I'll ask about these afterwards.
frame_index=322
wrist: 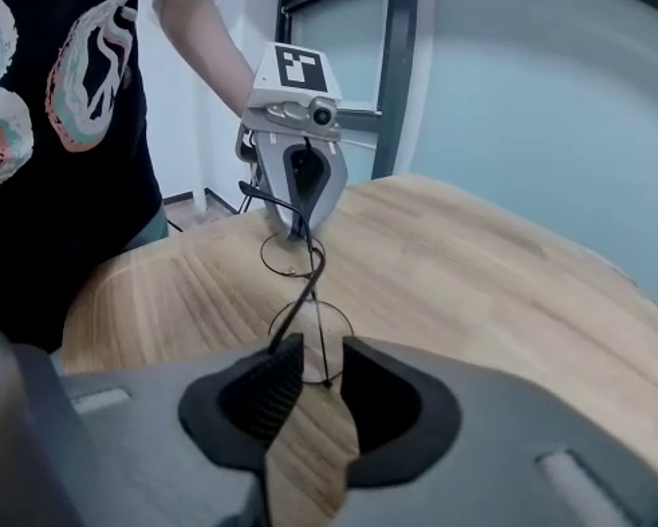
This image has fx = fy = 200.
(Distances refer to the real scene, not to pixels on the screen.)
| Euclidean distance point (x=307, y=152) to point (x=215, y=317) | 17.1cm. |
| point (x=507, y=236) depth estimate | 30.1cm. |
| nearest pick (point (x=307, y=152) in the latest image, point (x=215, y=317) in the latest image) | Point (x=215, y=317) in the latest image. |
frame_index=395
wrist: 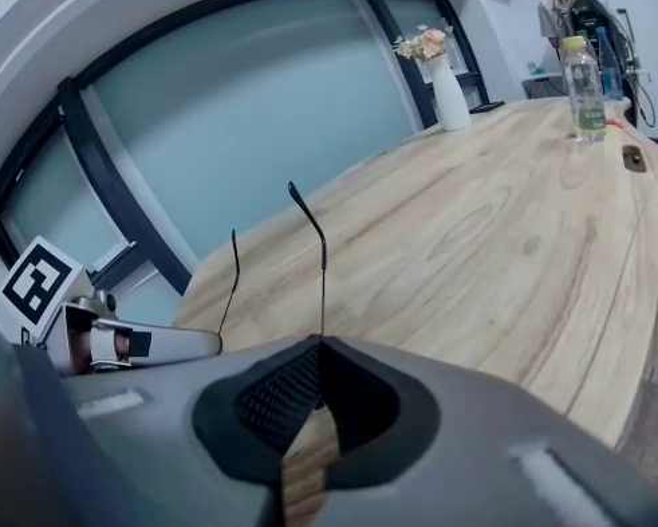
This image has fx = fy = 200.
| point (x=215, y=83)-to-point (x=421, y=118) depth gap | 44.7cm. |
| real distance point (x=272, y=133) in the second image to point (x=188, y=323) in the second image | 90.5cm. |
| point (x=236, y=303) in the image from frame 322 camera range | 14.8cm. |
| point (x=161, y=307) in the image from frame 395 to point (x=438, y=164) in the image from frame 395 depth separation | 51.9cm. |
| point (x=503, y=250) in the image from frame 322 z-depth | 25.9cm. |
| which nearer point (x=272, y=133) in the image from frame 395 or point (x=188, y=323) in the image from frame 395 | Point (x=188, y=323) in the image from frame 395. |
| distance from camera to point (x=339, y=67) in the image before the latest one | 86.1cm. |
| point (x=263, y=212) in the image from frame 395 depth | 96.3cm. |
